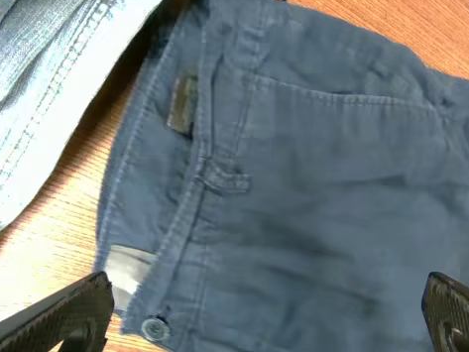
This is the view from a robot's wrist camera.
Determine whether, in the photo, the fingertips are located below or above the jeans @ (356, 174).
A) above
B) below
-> B) below
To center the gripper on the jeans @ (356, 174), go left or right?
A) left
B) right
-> B) right
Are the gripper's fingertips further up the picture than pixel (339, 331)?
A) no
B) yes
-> B) yes
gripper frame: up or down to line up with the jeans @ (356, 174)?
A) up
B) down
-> B) down
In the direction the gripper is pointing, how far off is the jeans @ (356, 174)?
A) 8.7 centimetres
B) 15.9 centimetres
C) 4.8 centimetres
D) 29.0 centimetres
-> B) 15.9 centimetres
